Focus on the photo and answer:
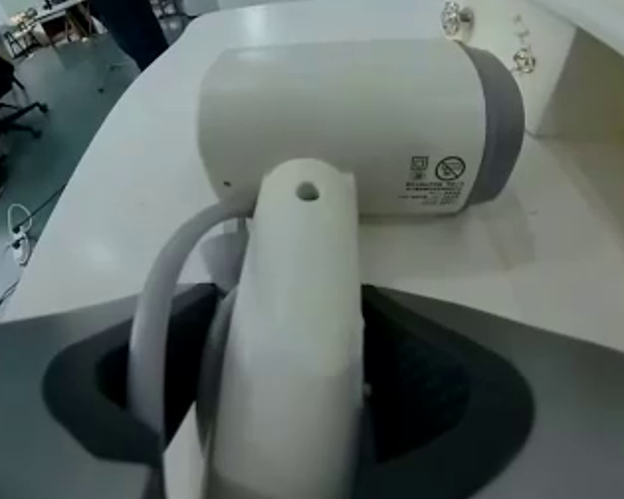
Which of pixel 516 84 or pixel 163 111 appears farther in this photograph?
pixel 163 111

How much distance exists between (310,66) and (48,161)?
6.893 ft

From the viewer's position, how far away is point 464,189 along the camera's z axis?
0.364 ft

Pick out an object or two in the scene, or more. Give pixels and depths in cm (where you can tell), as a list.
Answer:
- cord (153, 313)
- raised ledge (547, 76): 12.2 cm

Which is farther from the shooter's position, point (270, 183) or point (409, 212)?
point (409, 212)

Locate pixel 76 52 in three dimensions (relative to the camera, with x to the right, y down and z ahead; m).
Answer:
(-2.709, -2.018, 2.249)

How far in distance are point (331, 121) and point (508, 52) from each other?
0.144 m

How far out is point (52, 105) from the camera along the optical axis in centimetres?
170.8

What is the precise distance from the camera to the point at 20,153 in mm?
1442

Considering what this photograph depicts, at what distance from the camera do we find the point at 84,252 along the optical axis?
152 millimetres

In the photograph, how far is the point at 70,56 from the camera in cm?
222.0

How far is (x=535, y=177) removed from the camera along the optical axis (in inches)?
5.77

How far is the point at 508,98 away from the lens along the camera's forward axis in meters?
0.091

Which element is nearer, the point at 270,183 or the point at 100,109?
the point at 270,183

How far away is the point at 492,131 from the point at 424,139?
2.7cm

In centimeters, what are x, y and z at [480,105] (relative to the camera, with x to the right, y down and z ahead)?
(6.1, -4.6, 9.0)

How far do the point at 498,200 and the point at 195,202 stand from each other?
0.164 meters

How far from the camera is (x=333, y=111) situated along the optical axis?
91 millimetres
